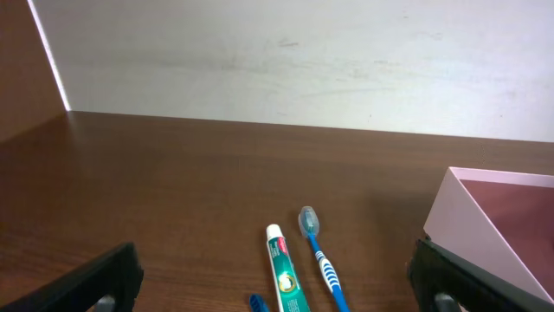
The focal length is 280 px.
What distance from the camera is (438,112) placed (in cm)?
58.6

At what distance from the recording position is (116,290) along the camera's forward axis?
0.267ft

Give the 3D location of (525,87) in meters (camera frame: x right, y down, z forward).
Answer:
(0.487, -0.135, 0.545)

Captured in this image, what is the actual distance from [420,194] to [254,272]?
277 millimetres

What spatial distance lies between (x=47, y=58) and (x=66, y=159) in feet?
0.942

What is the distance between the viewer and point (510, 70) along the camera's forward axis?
533 millimetres

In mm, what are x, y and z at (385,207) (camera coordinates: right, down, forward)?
(150, 70, 389)

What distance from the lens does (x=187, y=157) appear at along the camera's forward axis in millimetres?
490

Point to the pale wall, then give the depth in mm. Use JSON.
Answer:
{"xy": [294, 52], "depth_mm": 554}

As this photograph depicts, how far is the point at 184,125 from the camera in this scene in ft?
1.999

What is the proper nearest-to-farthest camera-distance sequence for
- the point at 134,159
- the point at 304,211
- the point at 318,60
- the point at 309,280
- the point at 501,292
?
1. the point at 501,292
2. the point at 309,280
3. the point at 304,211
4. the point at 134,159
5. the point at 318,60

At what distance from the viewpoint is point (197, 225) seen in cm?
34.6

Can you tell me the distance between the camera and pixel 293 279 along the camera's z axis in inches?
10.29

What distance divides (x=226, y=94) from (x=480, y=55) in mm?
506

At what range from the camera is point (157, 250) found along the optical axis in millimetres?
310

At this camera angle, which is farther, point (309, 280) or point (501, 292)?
point (309, 280)

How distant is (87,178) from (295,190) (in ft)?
1.038

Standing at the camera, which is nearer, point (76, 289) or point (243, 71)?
point (76, 289)
